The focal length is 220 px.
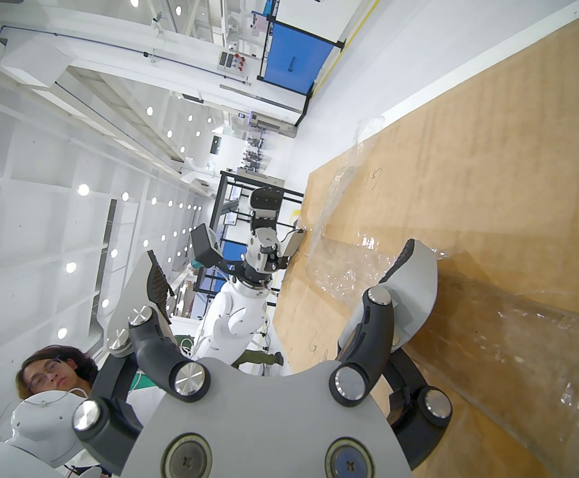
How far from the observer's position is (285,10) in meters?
2.610

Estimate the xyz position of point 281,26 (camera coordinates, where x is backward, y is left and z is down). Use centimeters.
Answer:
(-282.5, -16.3, -290.2)

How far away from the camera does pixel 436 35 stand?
1.161 meters

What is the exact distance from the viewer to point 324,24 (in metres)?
2.661

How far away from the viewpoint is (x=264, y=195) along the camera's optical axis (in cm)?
38.8

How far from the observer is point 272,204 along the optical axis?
1.311 feet

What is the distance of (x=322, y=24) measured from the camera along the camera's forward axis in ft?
8.748

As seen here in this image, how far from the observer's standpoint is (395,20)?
1648 mm

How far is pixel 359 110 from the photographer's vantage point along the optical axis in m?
2.086

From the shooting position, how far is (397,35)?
5.208 ft
